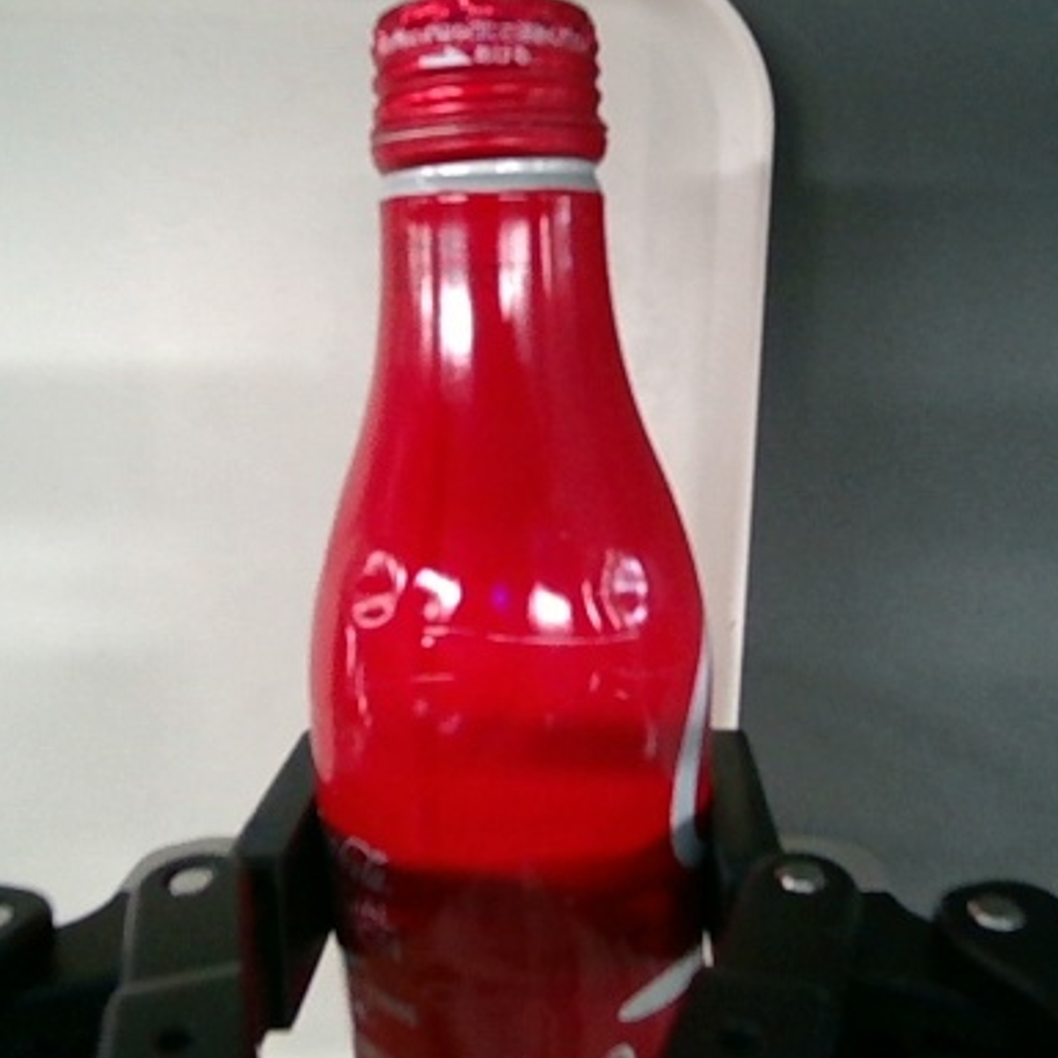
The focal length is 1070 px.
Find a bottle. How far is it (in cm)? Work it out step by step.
Location: (513, 676)
Endpoints: (334, 534), (684, 534)
Apparent size = 684 - 334 = 350 px
Actual size ≈ 4.1 cm
Depth = focal length · actual size / apparent size = 1070 · 4.1 / 350 = 12.5 cm
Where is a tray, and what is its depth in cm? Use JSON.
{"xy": [28, 194], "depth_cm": 22.5}
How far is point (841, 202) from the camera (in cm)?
21.7
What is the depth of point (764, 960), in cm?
9.0
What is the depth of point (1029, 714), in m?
0.227
